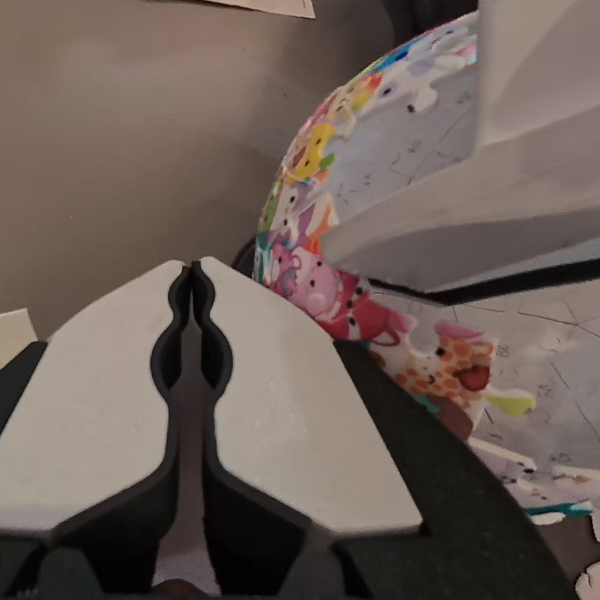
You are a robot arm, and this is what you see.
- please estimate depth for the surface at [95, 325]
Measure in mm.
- 92 millimeters, roughly.
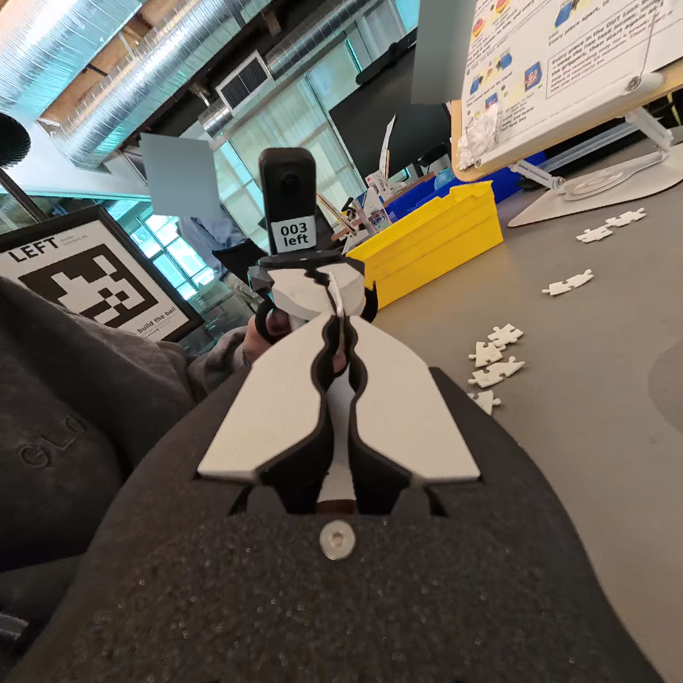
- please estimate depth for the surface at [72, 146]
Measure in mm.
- 2848 millimeters, roughly.
